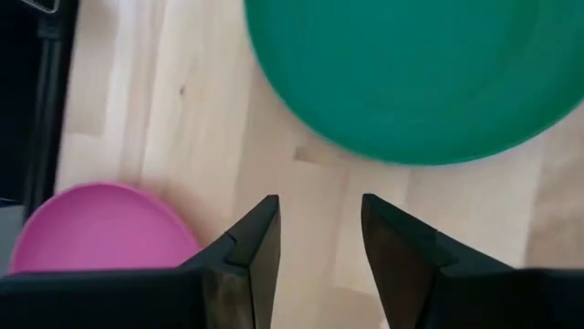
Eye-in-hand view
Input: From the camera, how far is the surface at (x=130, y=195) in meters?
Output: 0.257 m.
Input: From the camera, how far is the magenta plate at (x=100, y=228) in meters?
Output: 0.271 m.
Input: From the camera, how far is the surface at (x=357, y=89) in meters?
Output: 0.231 m.
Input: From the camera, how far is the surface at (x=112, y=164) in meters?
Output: 0.274 m.
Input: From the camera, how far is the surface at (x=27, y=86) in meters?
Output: 0.284 m.
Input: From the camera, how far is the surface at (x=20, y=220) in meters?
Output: 0.290 m.
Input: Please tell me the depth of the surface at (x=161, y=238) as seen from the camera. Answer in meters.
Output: 0.261 m.
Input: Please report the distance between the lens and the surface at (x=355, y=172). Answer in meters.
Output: 0.236 m.
